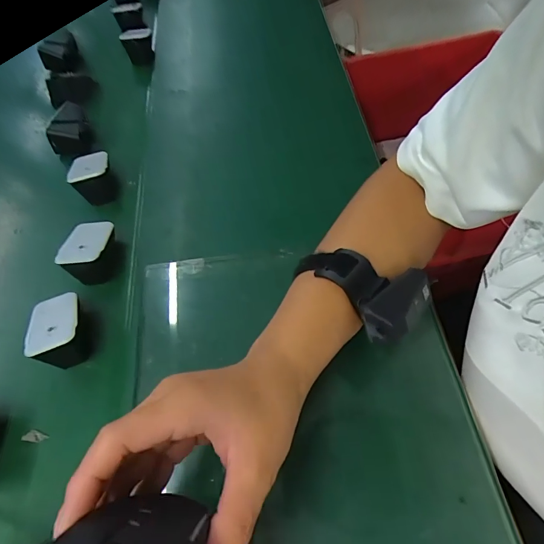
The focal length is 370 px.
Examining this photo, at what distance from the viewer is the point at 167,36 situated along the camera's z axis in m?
0.780

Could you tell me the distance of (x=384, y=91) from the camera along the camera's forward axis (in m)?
0.878

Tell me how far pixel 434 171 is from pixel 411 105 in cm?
75.0

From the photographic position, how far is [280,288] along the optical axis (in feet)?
1.220

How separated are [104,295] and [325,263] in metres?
0.247

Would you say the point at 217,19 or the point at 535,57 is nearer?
the point at 535,57

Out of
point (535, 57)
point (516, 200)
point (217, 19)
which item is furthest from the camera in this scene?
point (217, 19)

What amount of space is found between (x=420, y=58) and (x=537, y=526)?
0.879 metres

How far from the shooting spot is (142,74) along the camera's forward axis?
24.44 inches

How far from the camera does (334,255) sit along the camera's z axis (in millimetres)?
305

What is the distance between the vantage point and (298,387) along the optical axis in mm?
253

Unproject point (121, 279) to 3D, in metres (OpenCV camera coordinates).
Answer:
(-0.162, 0.008, 0.404)

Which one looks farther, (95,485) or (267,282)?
(267,282)

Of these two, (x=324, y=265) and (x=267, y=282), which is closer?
(x=324, y=265)

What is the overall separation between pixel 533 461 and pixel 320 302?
27.4 cm

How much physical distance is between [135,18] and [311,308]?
0.613 metres

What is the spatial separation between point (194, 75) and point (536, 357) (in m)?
0.623

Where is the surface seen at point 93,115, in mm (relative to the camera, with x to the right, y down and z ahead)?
(-278, -243, 582)

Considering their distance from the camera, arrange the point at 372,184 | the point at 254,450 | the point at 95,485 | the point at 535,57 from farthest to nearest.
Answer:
the point at 372,184
the point at 535,57
the point at 254,450
the point at 95,485

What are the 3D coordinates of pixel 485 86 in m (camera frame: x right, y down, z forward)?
(0.148, -0.129, 0.260)

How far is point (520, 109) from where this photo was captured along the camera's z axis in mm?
239

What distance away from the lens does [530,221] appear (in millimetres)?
252

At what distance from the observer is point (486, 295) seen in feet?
1.002
